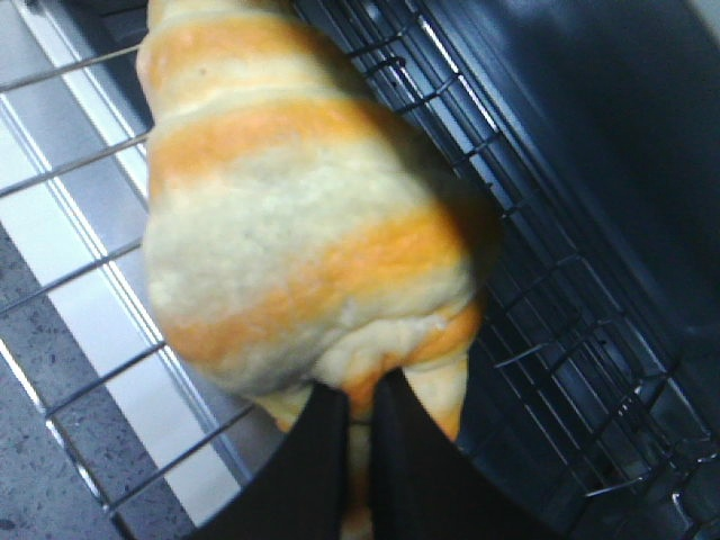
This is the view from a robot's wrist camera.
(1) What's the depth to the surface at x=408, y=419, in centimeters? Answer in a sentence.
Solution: The surface at x=408, y=419 has a depth from the camera of 9.0 cm.
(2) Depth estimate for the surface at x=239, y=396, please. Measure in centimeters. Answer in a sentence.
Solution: The camera is separated from the surface at x=239, y=396 by 16.1 cm.
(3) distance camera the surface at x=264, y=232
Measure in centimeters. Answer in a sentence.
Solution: The camera sees the surface at x=264, y=232 at a depth of 9.7 cm.
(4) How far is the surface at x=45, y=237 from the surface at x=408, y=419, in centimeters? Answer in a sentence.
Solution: distance from the surface at x=45, y=237 to the surface at x=408, y=419 is roughly 11.8 cm
